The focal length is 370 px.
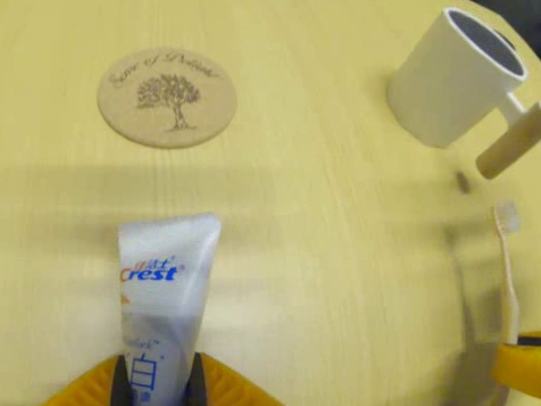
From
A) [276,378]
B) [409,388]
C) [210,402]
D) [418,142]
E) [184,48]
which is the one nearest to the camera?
[210,402]

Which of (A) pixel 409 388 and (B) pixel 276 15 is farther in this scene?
(B) pixel 276 15

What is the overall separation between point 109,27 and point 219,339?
30.7 centimetres

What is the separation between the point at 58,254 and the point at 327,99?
254 millimetres

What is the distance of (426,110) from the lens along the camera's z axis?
0.949 feet

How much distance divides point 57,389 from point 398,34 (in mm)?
534

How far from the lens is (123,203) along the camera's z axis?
21.1 centimetres

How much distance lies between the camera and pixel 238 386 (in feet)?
0.372

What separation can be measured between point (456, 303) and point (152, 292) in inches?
10.00

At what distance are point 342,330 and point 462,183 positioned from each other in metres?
0.200

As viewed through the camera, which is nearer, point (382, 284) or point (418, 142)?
point (382, 284)

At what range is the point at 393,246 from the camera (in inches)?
10.32

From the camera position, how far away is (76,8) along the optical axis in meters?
0.276

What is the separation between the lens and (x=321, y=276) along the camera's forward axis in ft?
0.764

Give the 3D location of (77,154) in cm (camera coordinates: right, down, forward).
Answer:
(-12.6, -3.8, 21.5)

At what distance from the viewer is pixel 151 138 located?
0.234m

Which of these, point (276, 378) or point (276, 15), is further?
point (276, 15)

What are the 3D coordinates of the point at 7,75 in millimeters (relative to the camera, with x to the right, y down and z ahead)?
(-205, -121, 221)

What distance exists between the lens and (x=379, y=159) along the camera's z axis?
0.293 m

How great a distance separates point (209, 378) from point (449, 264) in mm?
232

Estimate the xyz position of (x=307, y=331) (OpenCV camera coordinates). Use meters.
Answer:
(0.027, 0.089, 0.215)

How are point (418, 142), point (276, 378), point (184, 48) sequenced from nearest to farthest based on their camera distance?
point (276, 378), point (184, 48), point (418, 142)

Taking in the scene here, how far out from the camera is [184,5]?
0.317 metres
